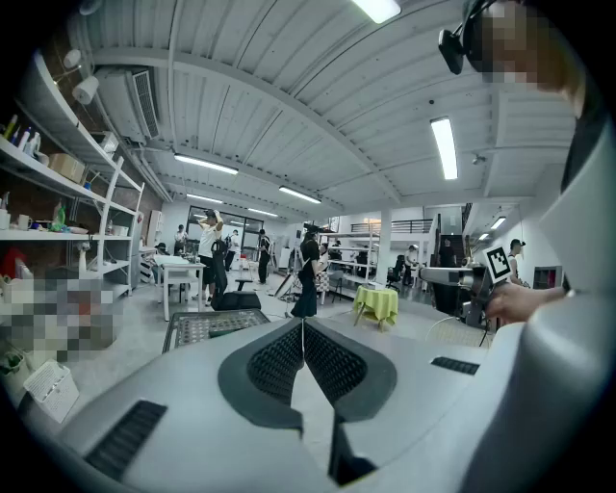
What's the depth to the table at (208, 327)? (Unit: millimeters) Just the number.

670

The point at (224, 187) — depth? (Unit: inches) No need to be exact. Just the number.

154

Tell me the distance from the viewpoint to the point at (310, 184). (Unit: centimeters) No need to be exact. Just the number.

345

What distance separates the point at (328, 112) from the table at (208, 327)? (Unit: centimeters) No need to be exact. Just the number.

235

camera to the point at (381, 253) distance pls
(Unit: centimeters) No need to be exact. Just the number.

345

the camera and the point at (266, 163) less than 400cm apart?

yes

